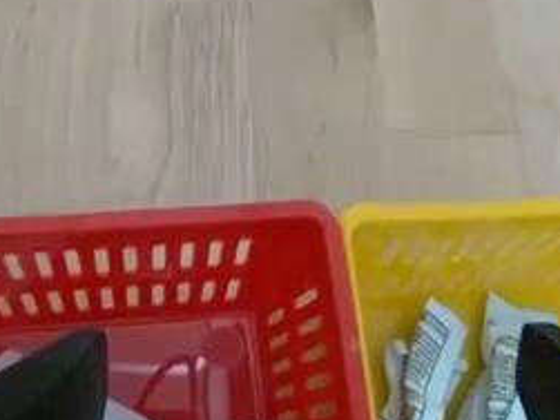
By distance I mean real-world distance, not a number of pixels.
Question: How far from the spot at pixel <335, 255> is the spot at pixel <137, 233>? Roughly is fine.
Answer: About 0.05 m apart.

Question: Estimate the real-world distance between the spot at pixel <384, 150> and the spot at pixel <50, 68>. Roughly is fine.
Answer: Estimated: 0.11 m.

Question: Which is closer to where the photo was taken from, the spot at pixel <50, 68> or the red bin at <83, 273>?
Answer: That would be the red bin at <83, 273>.

